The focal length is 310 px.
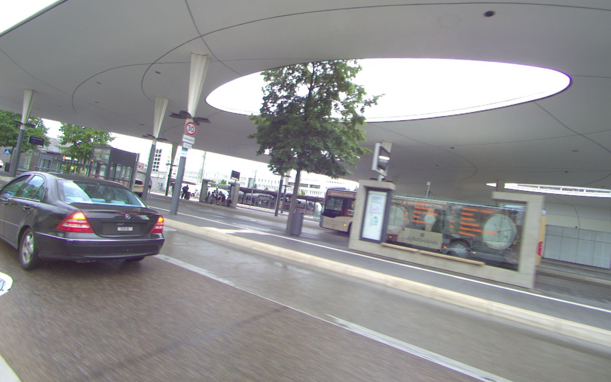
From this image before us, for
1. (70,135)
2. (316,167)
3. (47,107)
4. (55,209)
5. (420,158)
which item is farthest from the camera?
(70,135)

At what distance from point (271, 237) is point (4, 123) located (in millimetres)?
62615

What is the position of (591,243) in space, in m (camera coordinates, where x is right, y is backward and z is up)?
(24.01, -26.48, -3.56)

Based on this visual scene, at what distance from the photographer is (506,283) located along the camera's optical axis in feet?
29.0

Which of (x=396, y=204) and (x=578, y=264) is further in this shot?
(x=578, y=264)

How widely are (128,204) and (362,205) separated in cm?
818

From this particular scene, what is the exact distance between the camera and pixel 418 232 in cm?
1741

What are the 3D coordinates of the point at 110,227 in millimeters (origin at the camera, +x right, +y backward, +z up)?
(-2675, -4275, -369)

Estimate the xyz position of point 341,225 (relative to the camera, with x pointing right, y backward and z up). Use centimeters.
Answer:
(220, -2002, -156)

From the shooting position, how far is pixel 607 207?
34.2 m

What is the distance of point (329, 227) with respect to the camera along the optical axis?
20437mm

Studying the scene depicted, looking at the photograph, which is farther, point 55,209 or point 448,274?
point 448,274

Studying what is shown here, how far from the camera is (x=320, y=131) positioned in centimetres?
1378

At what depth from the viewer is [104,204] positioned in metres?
5.04

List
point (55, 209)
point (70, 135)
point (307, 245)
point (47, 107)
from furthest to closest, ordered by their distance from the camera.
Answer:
1. point (70, 135)
2. point (47, 107)
3. point (307, 245)
4. point (55, 209)

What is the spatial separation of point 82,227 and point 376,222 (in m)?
9.18

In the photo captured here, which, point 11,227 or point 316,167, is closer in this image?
point 11,227

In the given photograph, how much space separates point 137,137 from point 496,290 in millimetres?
43877

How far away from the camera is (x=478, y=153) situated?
73.0 ft

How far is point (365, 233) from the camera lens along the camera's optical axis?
11632 millimetres

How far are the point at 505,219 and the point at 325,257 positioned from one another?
11.4 m

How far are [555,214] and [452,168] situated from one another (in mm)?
19765

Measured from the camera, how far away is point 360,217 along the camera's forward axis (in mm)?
11571
